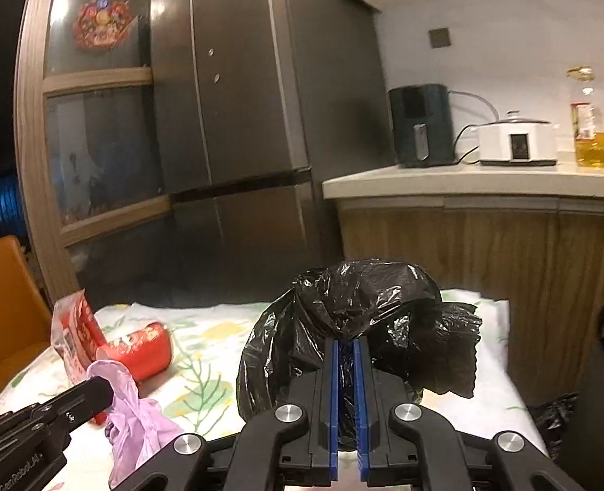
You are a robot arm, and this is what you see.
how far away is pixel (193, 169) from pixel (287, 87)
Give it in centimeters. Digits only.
48.9
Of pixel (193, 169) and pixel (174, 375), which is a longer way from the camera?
pixel (193, 169)
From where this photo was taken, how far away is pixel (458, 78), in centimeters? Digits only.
107.7
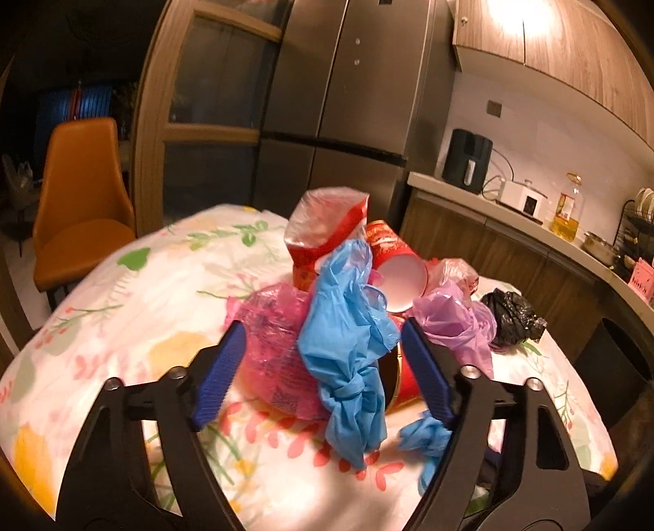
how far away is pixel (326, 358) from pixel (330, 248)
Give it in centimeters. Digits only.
11.2
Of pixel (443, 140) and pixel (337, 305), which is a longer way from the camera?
pixel (443, 140)
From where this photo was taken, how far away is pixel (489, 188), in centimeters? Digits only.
106.3
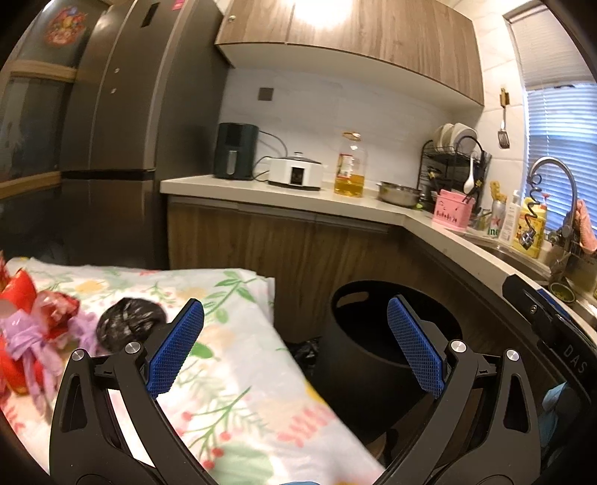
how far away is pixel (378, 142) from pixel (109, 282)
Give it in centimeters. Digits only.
143.1
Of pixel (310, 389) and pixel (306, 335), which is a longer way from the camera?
pixel (306, 335)
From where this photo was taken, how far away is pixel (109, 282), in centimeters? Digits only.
33.7
